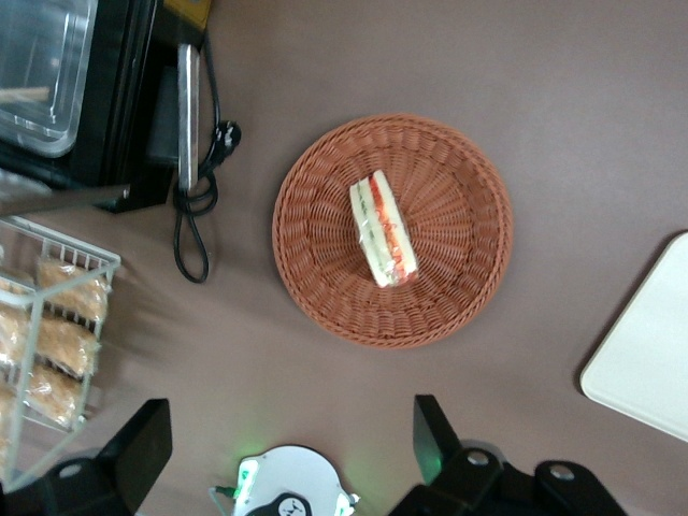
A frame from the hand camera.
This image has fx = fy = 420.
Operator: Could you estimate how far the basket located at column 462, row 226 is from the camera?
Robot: It's 54.2 centimetres away.
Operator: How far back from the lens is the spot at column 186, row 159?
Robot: Roughly 47.2 centimetres from the viewpoint.
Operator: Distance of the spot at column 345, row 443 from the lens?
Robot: It's roughly 66.0 centimetres from the lens.
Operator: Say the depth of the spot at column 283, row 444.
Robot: 67.3 centimetres from the camera.
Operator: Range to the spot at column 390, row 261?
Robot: About 45.5 centimetres.
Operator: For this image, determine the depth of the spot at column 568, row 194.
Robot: Somewhere near 53.3 centimetres.
